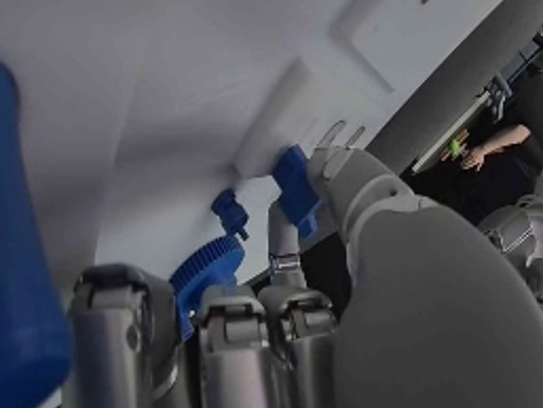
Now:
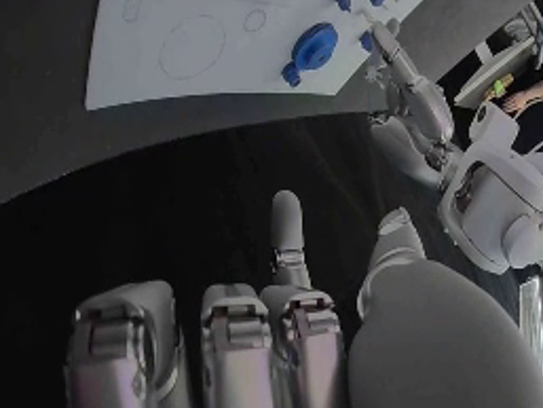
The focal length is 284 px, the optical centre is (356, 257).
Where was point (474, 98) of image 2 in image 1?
[432, 160]
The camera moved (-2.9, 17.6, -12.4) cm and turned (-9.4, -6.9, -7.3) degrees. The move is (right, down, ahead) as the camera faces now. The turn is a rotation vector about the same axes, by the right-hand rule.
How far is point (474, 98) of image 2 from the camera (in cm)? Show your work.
Match in image 1: (432, 160)
Lens distortion: too large to triangulate
Depth by eye ≈ 173.1 cm
